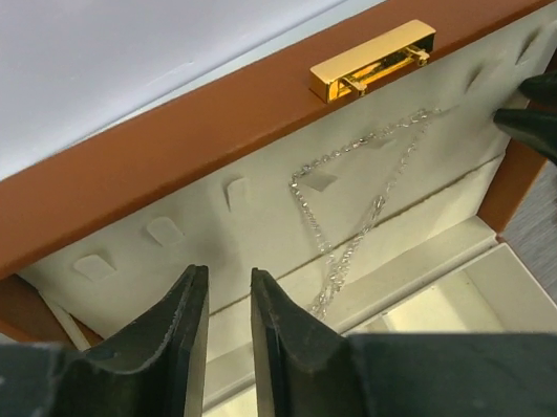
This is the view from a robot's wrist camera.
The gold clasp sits 92mm from the gripper's fingertips.
